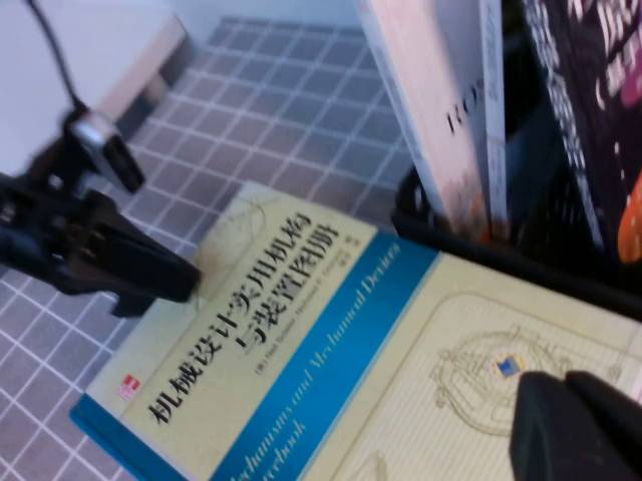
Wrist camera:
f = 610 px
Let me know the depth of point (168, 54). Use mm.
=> roughly 710 mm
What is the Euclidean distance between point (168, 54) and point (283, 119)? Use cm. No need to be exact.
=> roughly 21 cm
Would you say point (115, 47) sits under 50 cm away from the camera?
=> no
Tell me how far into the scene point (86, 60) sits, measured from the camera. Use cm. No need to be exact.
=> roughly 70 cm
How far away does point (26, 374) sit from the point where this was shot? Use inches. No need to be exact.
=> roughly 21 in
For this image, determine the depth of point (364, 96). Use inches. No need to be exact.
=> roughly 22 in
